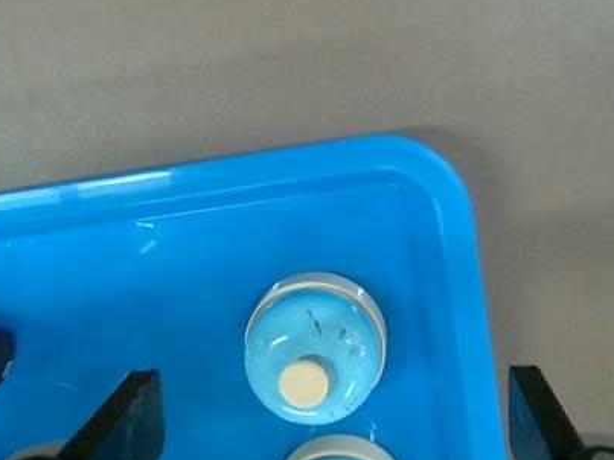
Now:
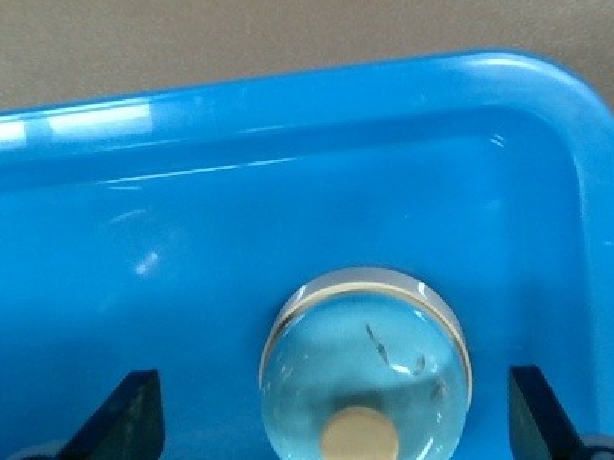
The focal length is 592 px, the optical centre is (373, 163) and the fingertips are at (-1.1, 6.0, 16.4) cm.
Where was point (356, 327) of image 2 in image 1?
[301, 311]
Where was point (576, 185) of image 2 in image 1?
[436, 220]
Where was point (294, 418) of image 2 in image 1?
[265, 371]
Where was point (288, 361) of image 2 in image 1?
[261, 335]
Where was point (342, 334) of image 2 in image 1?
[292, 317]
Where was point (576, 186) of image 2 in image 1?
[436, 221]
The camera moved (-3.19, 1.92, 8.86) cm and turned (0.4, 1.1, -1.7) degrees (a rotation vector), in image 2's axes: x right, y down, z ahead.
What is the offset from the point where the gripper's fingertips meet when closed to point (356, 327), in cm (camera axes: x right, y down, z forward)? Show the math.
Same point in image 1: (301, 311)
Lens distortion: small
Without the rotation = (301, 311) rotated by (-0.4, -1.1, 1.7) degrees = (285, 313)
Disparity in x = 285 - 356 = -71 px
Pixels from centre = 285 - 373 = -88 px
Depth = (focal length · move right - pixels from centre · move ahead) / disparity = (592 · (-3.19) - (-88) · 8.86) / (-71) = (-1888.48 - (-779.68)) / (-71) = -1108.8 / (-71) = 15.6 cm
Right of the camera = (x - centre x) · depth / focal length = (356 - 373) · 15.6 / 592 = -0.4 cm
Down from the camera = (y - centre y) · depth / focal length = (327 - 163) · 15.6 / 592 = 4.3 cm
Offset = (right, down, depth) - fingertips = (-0.4, 4.3, 15.6) - (-1.1, 6.0, 16.4) = (0.7, -1.7, -0.8) cm
Is that point where the fingertips would close? maybe
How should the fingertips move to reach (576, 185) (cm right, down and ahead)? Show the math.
Same point in image 1: (436, 220)
Lens distortion: small
Without the rotation = (436, 220) rotated by (-0.4, -1.1, 1.7) degrees = (423, 226)
Disparity in x = 423 - 576 = -153 px
Pixels from centre = 423 - 373 = 50 px
Depth = (focal length · move right - pixels from centre · move ahead) / disparity = (592 · (-3.19) - 50 · 8.86) / (-153) = (-1888.48 - 443) / (-153) = -2331.48 / (-153) = 15.2 cm
Right of the camera = (x - centre x) · depth / focal length = (576 - 373) · 15.2 / 592 = 5.2 cm
Down from the camera = (y - centre y) · depth / focal length = (185 - 163) · 15.2 / 592 = 0.6 cm
Offset = (right, down, depth) - fingertips = (5.2, 0.6, 15.2) - (-1.1, 6.0, 16.4) = (6.3, -5.4, -1.2) cm
Is that point where the fingertips would close? no
